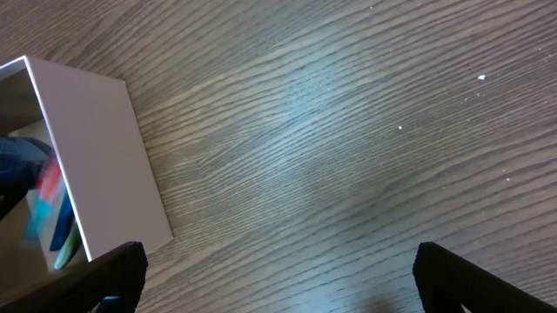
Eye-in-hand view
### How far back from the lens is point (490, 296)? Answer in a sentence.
From where the picture was taken, point (490, 296) is about 6.2 centimetres away.

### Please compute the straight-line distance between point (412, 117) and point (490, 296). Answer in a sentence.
The distance of point (412, 117) from point (490, 296) is about 21.7 centimetres.

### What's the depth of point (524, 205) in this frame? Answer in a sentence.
From where the picture was taken, point (524, 205) is about 23.9 centimetres away.

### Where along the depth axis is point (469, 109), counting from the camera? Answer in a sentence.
The camera sees point (469, 109) at a depth of 24.4 centimetres.

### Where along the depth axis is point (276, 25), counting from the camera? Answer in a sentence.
In this image, the depth of point (276, 25) is roughly 27.5 centimetres.

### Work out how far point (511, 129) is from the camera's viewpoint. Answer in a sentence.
The depth of point (511, 129) is 23.8 centimetres.

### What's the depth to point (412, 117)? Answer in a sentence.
Measured from the camera, point (412, 117) is 25.4 centimetres away.

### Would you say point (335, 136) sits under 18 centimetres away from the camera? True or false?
False

